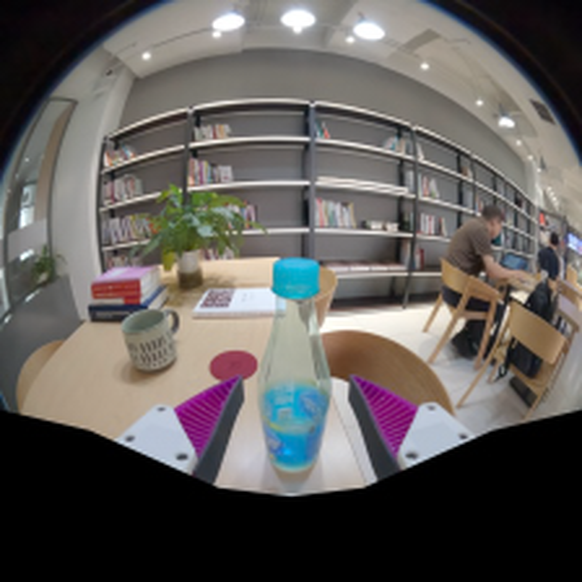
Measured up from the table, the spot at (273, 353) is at seventeen centimetres.
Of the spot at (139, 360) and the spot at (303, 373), the spot at (303, 373) is higher.
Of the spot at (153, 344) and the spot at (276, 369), the spot at (276, 369) is higher.
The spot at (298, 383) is fifteen centimetres above the table.
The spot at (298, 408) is thirteen centimetres above the table.
